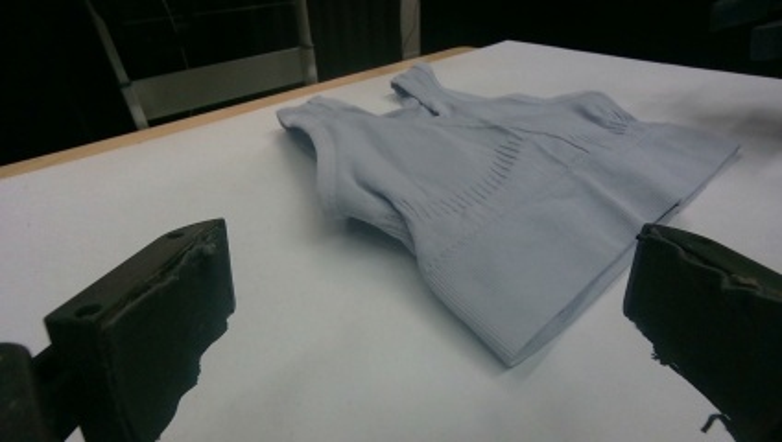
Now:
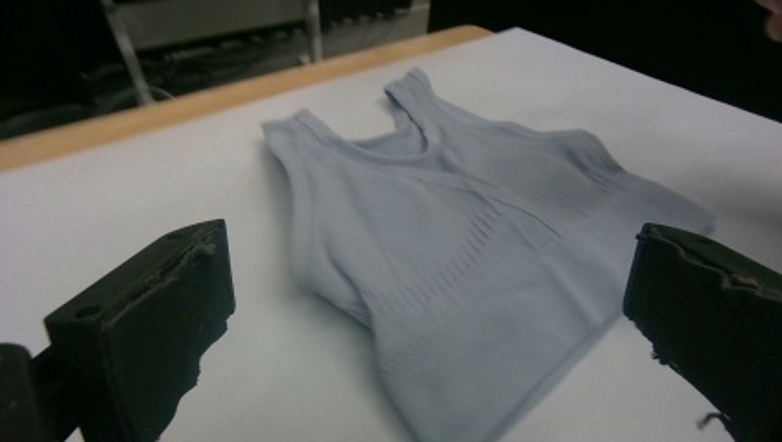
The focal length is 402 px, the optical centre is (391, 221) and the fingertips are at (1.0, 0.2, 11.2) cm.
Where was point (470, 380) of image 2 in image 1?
[522, 273]
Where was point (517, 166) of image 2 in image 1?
[530, 121]
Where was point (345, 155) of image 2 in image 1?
[362, 114]
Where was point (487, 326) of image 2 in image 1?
[530, 228]
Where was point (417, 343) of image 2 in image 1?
[460, 243]
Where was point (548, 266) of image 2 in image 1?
[582, 177]
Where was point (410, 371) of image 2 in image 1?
[456, 267]
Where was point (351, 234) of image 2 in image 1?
[377, 164]
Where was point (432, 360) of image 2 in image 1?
[478, 256]
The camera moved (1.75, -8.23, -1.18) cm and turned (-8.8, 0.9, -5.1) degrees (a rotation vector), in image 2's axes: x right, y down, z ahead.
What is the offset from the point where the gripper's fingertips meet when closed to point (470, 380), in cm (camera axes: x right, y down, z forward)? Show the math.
Match in image 1: (522, 273)
Lens distortion: small
With the camera's turn undone = (522, 273) rotated by (8.8, -0.9, 5.1) degrees = (511, 222)
Shift in y = 222 − 380 = -158 px
Pixels from centre = 222 − 221 = 1 px
Depth = (focal length × move down − pixels from centre × move ahead) / shift = (402 × (-8.23) − 1 × (-1.18)) / (-158) = (-3308.46 − (-1.18)) / (-158) = -3307.28 / (-158) = 20.9 cm
Right of the camera = (x − centre x) × depth / focal length = (470 − 391) × 20.9 / 402 = 4.1 cm
Down from the camera = (y − centre y) × depth / focal length = (380 − 221) × 20.9 / 402 = 8.3 cm
From the fingertips = (right, down, depth) − fingertips = (4.1, 8.3, 20.9) − (1.0, 0.2, 11.2) = (3.1, 8.1, 9.7) cm
Between the fingers? no
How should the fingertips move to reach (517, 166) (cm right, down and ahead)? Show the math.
Match in image 1: (530, 121)
Lens distortion: small
With the camera's turn undone = (530, 121) rotated by (8.8, -0.9, 5.1) degrees = (541, 67)
Shift in y = 67 − 166 = -99 px
Pixels from centre = 67 − 221 = -154 px
Depth = (focal length × move down − pixels from centre × move ahead) / shift = (402 × (-8.23) − (-154) × (-1.18)) / (-99) = (-3308.46 − 181.72) / (-99) = -3490.18 / (-99) = 35.3 cm
Right of the camera = (x − centre x) × depth / focal length = (517 − 391) × 35.3 / 402 = 11.1 cm
Down from the camera = (y − centre y) × depth / focal length = (166 − 221) × 35.3 / 402 = -4.8 cm
From the fingertips = (right, down, depth) − fingertips = (11.1, -4.8, 35.3) − (1.0, 0.2, 11.2) = (10.1, -5.0, 24.1) cm
Between the fingers? no
